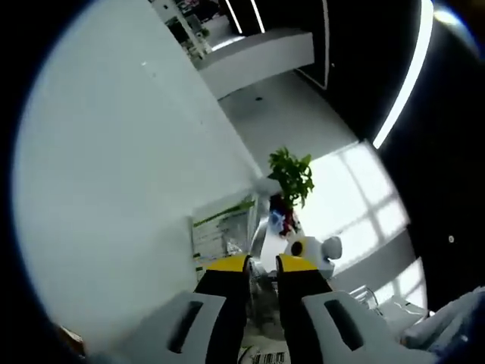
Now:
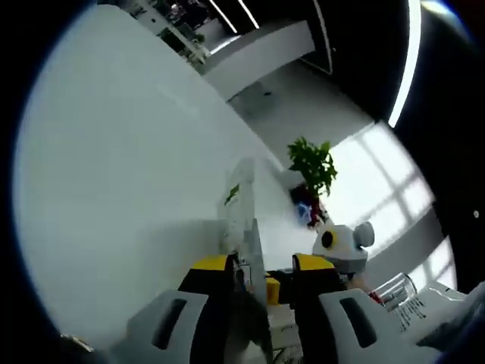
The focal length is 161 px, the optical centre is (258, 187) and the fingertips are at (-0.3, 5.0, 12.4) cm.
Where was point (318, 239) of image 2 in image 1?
[288, 248]
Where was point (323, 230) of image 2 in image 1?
[293, 239]
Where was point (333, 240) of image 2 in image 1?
[302, 250]
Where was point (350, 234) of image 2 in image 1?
[318, 246]
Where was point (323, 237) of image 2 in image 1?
[293, 247]
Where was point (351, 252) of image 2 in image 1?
[318, 263]
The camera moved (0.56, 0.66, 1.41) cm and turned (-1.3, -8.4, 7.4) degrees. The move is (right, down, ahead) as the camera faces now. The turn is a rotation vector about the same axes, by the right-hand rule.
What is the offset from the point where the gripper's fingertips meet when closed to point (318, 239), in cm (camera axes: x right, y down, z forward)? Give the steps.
Same point in image 1: (288, 248)
Lens distortion: small
Without the rotation = (288, 248) rotated by (1.3, 8.4, -7.4) degrees = (321, 240)
Shift in x = 321 - 318 = 3 px, too small to triangulate
Depth ~ 20.8 cm
Right of the camera ~ 8.5 cm
Down from the camera ~ 7.3 cm
From the fingertips = (right, down, depth) - fingertips = (8.5, 7.3, 20.8) - (-0.3, 5.0, 12.4) = (8.8, 2.3, 8.4) cm
If I closed now, would that point be between the fingertips? no
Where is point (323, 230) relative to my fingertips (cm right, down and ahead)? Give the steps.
Same point in image 1: (293, 239)
Lens distortion: small
Without the rotation = (293, 239) rotated by (1.3, 8.4, -7.4) degrees = (325, 231)
Shift in x = 325 - 323 = 2 px, too small to triangulate
Depth ~ 20.5 cm
Right of the camera ~ 9.0 cm
Down from the camera ~ 5.9 cm
From the fingertips = (right, down, depth) - fingertips = (9.0, 5.9, 20.5) - (-0.3, 5.0, 12.4) = (9.3, 0.9, 8.1) cm
If I closed now, would that point be between the fingertips? no
